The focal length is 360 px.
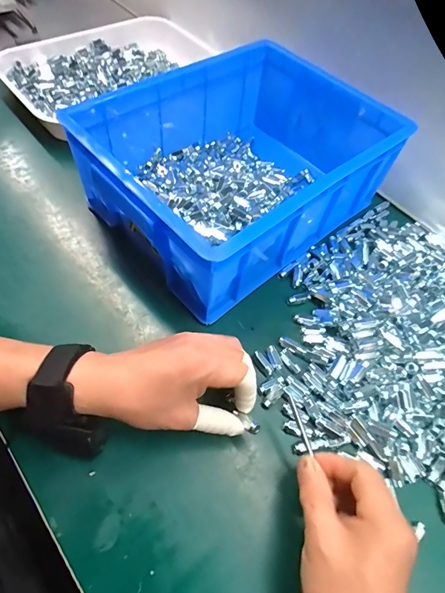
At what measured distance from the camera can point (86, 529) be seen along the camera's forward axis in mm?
299

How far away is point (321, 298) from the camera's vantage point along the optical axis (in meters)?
0.424

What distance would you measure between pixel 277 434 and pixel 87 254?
304 millimetres

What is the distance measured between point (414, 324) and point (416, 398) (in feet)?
0.253

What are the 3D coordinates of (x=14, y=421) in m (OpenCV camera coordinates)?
(-0.181, 0.109, 0.315)

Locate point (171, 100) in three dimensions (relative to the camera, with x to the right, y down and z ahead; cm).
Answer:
(-6.6, -25.6, 47.0)

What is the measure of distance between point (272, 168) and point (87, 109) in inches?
10.57

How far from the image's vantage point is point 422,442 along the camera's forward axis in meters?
0.342

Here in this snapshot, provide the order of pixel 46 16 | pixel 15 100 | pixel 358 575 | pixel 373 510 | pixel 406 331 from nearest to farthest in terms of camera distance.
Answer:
pixel 358 575
pixel 373 510
pixel 406 331
pixel 15 100
pixel 46 16

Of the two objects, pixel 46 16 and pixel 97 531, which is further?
pixel 46 16

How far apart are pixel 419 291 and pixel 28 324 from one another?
1.437 ft

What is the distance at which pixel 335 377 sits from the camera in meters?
0.371

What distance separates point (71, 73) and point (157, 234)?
442mm

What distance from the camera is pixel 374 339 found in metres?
0.385

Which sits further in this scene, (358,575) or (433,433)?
(433,433)

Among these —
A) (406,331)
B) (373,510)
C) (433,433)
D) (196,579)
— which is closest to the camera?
(373,510)

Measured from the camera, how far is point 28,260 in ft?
1.446

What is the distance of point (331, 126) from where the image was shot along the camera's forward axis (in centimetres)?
52.8

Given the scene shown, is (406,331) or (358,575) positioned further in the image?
(406,331)

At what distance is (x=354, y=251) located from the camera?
0.473 m

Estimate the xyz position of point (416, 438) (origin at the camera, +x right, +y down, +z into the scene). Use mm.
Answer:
(184, 135, 344)

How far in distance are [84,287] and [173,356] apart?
193 millimetres

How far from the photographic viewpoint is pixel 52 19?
765 mm
